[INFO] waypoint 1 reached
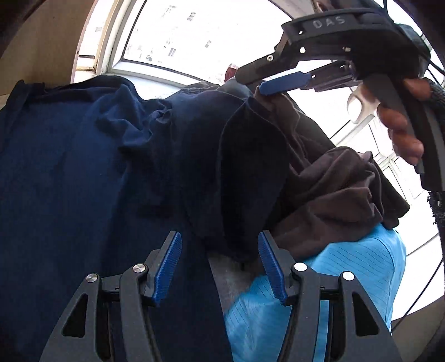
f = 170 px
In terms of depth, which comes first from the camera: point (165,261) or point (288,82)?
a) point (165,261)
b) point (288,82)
a)
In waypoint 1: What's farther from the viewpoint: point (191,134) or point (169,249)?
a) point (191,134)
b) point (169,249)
a)
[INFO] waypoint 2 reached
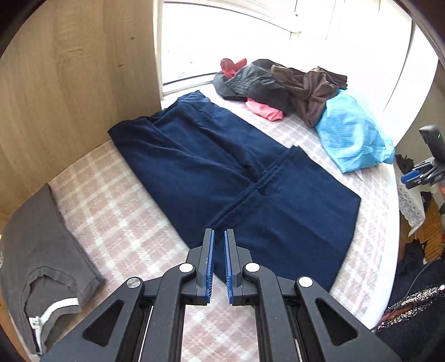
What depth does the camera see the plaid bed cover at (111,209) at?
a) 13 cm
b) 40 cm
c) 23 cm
c)
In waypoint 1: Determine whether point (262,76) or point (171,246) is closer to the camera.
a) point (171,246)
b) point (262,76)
a)
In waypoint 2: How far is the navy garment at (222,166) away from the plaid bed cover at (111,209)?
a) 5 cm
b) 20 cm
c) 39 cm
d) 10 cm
b)
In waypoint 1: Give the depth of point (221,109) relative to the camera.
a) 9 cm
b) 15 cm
b)
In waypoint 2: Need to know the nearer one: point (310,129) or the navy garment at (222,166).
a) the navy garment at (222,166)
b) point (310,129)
a)
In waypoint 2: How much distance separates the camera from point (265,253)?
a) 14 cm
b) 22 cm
b)
